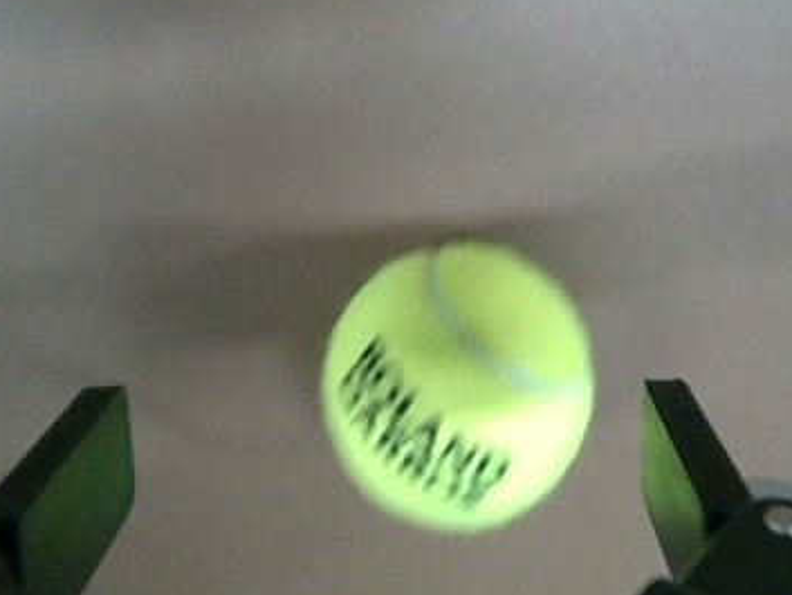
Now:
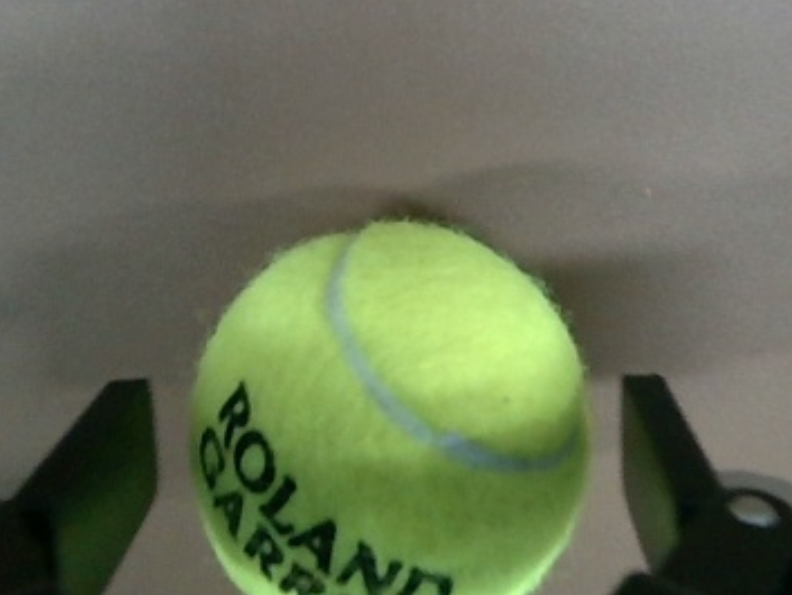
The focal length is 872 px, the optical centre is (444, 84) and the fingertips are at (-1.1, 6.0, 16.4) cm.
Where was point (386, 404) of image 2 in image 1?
[471, 347]
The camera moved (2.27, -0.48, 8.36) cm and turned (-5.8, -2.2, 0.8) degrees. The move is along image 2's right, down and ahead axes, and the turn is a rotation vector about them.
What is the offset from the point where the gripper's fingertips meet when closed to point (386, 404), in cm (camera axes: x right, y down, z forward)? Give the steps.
In image 1: (471, 347)
Lens distortion: small
With the camera's turn undone = (471, 347) rotated by (5.8, 2.2, -0.8) degrees = (506, 253)
Parallax in y = 253 - 404 = -151 px
Pixels from centre = 253 - 84 = 169 px
Depth = (focal length * move down - pixels from centre * move ahead) / parallax = (872 * (-0.48) - 169 * 8.36) / (-151) = (-418.56 - 1412.84) / (-151) = -1831.4 / (-151) = 12.1 cm
Right of the camera = (x - centre x) * depth / focal length = (386 - 444) * 12.1 / 872 = -0.8 cm
Down from the camera = (y - centre y) * depth / focal length = (404 - 84) * 12.1 / 872 = 4.4 cm
Offset = (right, down, depth) - fingertips = (-0.8, 4.4, 12.1) - (-1.1, 6.0, 16.4) = (0.3, -1.6, -4.3) cm
If I closed now, would that point be between the fingertips? no
